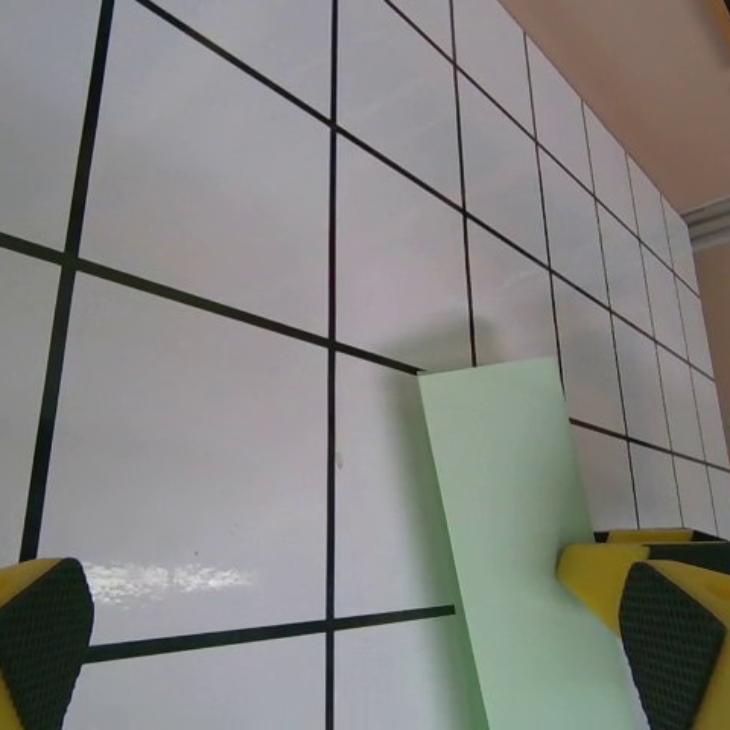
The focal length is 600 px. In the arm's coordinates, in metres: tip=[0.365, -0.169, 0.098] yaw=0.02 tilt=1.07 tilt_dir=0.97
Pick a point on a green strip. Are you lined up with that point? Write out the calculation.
Green strip: at (517, 519)
Spot straight below the gripper: (97, 582)
Gap right in the picture ≈ 0.159 m
Gap up in the picture ≈ 0.025 m
Picture right, in the arm's axes = (cos(yaw), sin(yaw)) = (cos(0.02), sin(0.02)) = (1.000, 0.020)
Picture up, in the arm's axes = (-sin(yaw), cos(yaw)) = (-0.020, 1.000)
Move = gap right × picture right + gap up × picture up = 0.159 × (1.000, 0.020) + 0.025 × (-0.020, 1.000) = (0.159, 0.028) m
Target = tip + move = (0.365, -0.169) + (0.159, 0.028) = (0.524, -0.141) m
Distance to move = √(0.159² + 0.028²) = 0.161 m
Lined up (within 0.02 m)? 0.161 ≥ 0.02, so no
